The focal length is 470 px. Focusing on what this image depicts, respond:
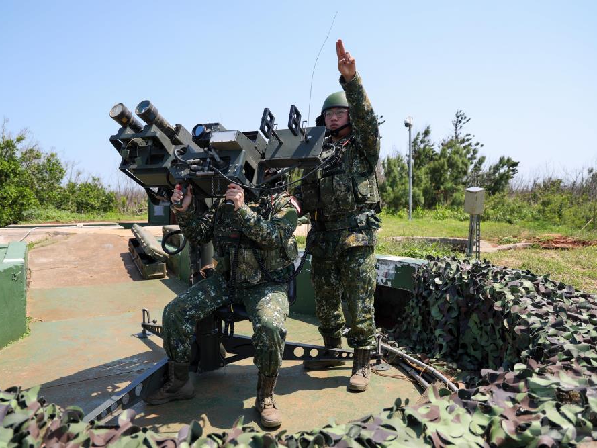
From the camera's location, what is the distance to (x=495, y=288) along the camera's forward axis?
352cm

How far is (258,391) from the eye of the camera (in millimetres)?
3027

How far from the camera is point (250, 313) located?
3.12m

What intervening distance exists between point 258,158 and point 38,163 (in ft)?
97.4

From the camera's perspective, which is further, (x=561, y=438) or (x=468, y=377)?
(x=468, y=377)

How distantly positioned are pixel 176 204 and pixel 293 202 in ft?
2.77

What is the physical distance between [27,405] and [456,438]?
5.02 feet

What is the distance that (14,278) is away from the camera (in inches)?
179

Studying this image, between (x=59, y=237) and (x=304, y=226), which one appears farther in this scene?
(x=304, y=226)

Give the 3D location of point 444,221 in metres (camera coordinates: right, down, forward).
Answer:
(5.58, -0.08, 18.22)

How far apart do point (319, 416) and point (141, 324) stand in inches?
102

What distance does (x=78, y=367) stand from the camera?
3997 millimetres

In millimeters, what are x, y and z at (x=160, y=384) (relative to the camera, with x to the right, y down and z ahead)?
(-950, 1102, 3224)

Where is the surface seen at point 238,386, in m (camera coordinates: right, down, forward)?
(-0.45, 1.22, 3.53)

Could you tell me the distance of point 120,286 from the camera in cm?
732

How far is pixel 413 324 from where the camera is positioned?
4.42 metres

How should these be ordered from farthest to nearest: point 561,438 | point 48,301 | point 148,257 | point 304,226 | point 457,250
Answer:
point 304,226
point 457,250
point 148,257
point 48,301
point 561,438

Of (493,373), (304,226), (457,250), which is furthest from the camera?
(304,226)

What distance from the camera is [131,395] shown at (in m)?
2.89

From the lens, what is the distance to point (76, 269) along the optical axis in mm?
8326

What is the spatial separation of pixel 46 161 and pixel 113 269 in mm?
23547

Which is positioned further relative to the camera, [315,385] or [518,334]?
[315,385]

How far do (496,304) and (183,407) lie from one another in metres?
2.29
